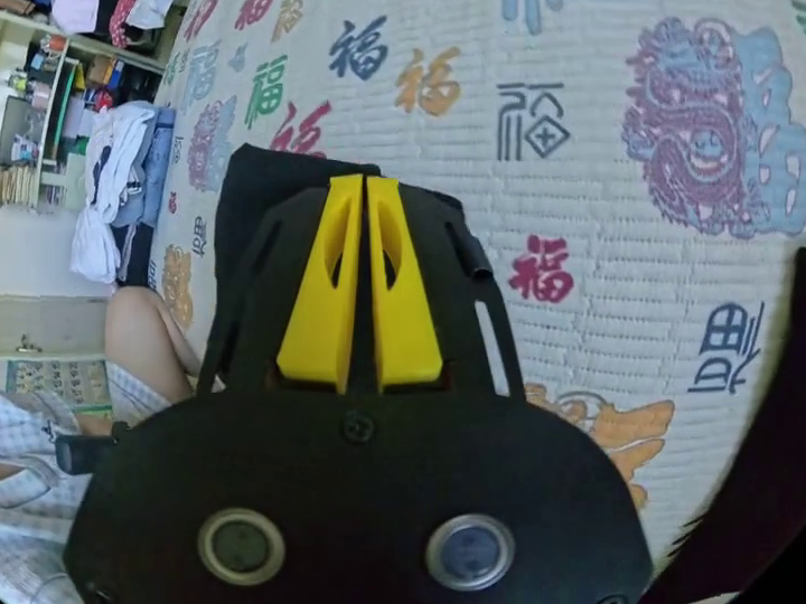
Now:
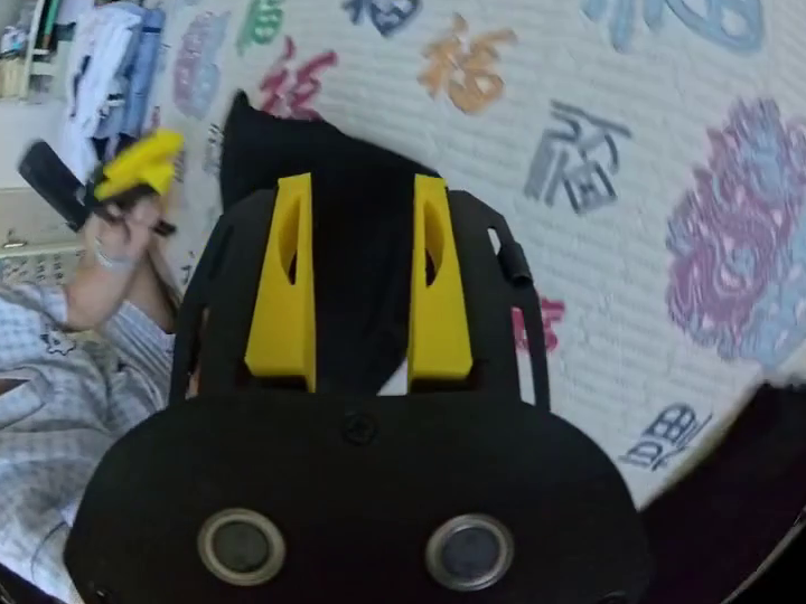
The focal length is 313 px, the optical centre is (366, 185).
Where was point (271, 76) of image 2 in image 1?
[279, 136]
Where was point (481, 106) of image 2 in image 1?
[447, 107]
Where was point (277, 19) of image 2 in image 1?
[278, 91]
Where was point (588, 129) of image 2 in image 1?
[530, 94]
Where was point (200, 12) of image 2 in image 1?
[210, 103]
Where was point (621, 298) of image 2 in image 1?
[611, 215]
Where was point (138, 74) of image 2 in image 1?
[154, 165]
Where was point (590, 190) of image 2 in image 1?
[548, 137]
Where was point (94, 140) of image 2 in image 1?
[113, 228]
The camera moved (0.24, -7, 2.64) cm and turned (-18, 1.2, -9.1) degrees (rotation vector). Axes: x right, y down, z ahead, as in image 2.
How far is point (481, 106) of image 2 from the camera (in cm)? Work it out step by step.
Same point in image 1: (447, 107)
Lens distortion: small
With the camera's turn undone = (447, 107) rotated by (18, -1.2, 9.1) degrees = (472, 7)
Parallax in y = 7 - 106 = -99 px
Pixels from centre = 7 - 185 = -178 px
Depth = (focal length * move down - pixels from centre * move ahead) / parallax = (313 * (-7) - (-178) * 2.64) / (-99) = (-2191 - (-469.92)) / (-99) = -1721.08 / (-99) = 17.4 cm
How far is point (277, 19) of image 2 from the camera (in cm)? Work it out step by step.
Same point in image 1: (278, 91)
Lens distortion: too large to triangulate
Estimated depth ~ 27.9 cm
